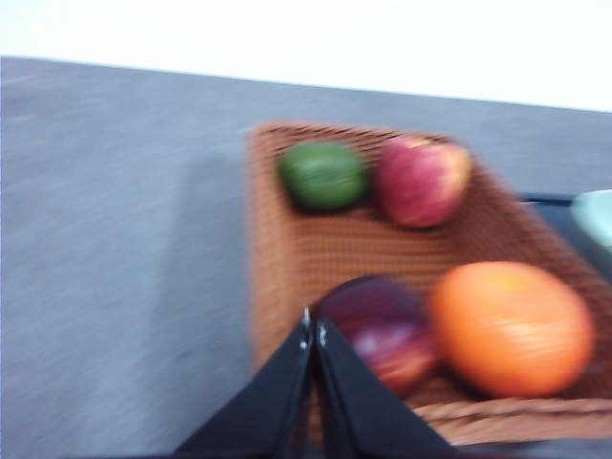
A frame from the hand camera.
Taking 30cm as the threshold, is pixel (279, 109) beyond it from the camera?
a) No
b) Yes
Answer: b
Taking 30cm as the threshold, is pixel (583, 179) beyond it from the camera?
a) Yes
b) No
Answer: a
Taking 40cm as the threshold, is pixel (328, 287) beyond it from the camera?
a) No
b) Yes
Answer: a
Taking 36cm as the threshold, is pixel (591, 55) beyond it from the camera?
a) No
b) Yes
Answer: b
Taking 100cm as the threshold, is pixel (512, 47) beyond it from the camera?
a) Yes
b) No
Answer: b
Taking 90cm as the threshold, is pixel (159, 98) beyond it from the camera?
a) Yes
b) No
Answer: b
